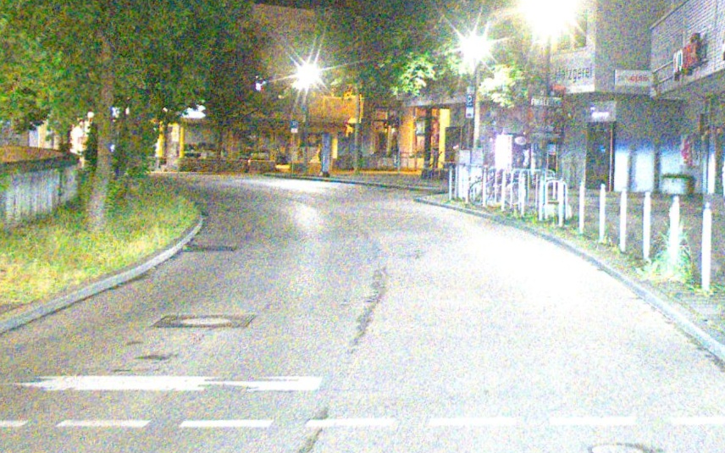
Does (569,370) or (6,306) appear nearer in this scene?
(569,370)

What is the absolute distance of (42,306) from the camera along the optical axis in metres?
13.0

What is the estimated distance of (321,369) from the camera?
32.8 feet

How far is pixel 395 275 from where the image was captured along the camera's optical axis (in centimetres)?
1745

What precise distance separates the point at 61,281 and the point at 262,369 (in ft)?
18.4

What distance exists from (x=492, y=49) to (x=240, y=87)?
3229 centimetres

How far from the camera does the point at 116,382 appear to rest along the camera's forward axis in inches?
375

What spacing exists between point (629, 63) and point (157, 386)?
127ft

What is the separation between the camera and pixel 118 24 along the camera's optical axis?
21.5 meters

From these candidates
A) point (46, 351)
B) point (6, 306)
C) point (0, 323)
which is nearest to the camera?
point (46, 351)

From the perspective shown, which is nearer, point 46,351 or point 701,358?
point 701,358

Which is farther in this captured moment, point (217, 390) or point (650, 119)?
point (650, 119)

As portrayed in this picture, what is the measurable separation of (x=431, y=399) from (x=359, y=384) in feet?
2.10

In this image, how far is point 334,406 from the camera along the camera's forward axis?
8.54 m

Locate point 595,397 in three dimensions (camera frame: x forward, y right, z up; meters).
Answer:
(8.65, 1.48, -1.04)

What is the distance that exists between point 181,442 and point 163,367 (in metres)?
2.51

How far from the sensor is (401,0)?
4560 cm

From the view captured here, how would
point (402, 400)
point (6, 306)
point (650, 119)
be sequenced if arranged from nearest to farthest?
1. point (402, 400)
2. point (6, 306)
3. point (650, 119)

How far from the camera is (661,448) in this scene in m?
7.19

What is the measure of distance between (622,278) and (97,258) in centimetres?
698

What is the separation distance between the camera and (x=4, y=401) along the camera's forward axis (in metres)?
8.98

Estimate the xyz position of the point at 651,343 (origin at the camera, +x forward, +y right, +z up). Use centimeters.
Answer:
(1091, 232, -91)

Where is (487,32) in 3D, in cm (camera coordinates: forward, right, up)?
(4629, 422, 629)
